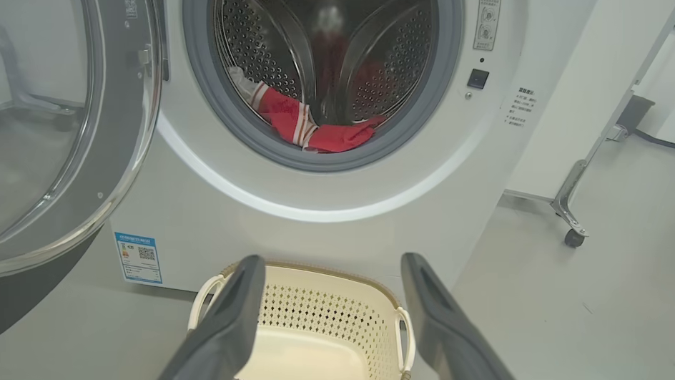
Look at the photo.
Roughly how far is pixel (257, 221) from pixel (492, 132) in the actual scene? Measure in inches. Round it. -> Estimated: 15 inches.
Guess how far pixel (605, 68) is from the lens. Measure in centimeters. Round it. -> I'd estimate 105 centimeters.
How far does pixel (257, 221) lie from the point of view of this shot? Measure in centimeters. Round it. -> Depth: 56 centimeters.
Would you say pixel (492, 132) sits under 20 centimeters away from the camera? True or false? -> false
